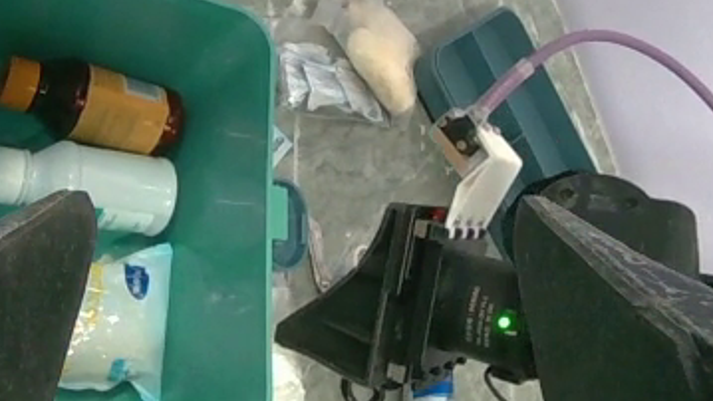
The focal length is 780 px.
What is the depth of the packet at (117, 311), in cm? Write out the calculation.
True span ~ 6.9 cm
Opposite edges: (110, 390), (123, 256)
Span in pixels = sqrt((123 - 110)**2 + (390 - 256)**2) = 135 px
Depth = focal length * true span / span in pixels = 780 * 6.9 / 135 = 39.9 cm
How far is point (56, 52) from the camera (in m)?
0.436
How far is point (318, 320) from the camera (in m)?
0.449
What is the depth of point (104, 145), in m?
0.443
